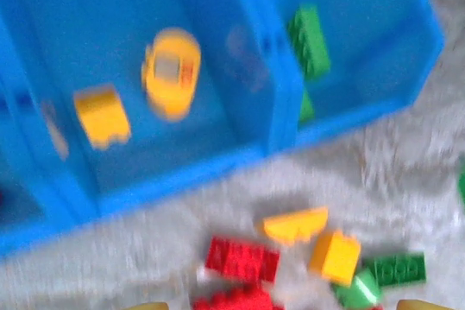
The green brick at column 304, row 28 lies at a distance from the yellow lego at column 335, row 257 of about 22 cm.
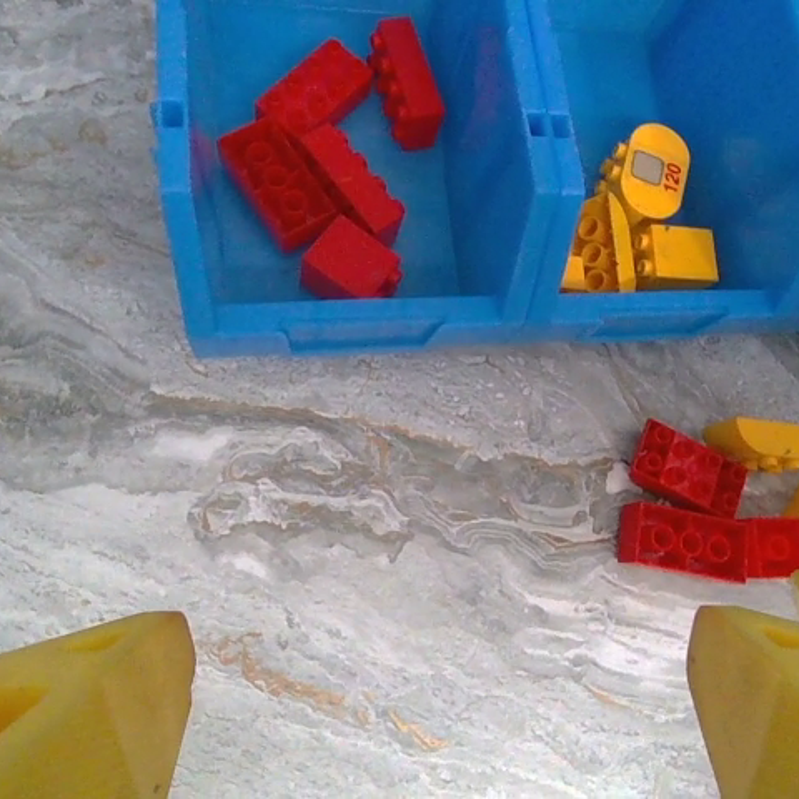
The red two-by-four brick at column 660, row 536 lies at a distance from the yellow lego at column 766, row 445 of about 8 cm.
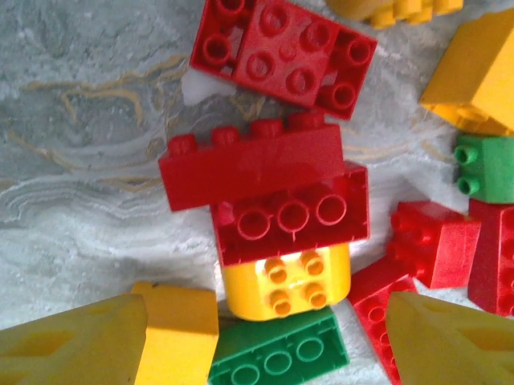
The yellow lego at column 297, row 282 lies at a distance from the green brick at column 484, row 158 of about 10 cm.
